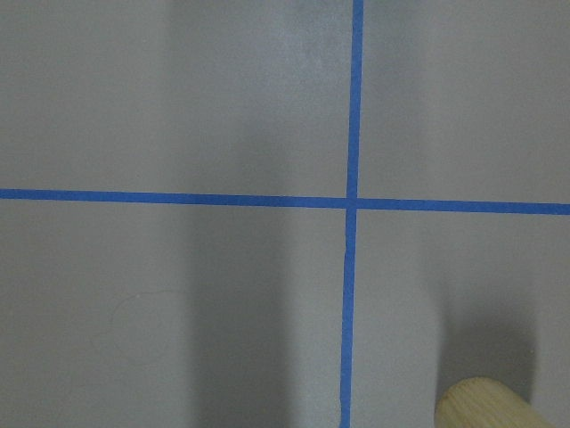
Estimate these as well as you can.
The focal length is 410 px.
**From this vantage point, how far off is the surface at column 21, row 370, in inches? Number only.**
16.0

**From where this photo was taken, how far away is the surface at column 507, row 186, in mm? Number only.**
373

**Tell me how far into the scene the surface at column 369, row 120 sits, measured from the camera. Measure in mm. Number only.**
386

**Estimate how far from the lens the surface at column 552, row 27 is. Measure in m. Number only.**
0.374

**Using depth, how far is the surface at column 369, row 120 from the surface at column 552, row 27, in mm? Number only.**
186

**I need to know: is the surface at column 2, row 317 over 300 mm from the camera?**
Yes.

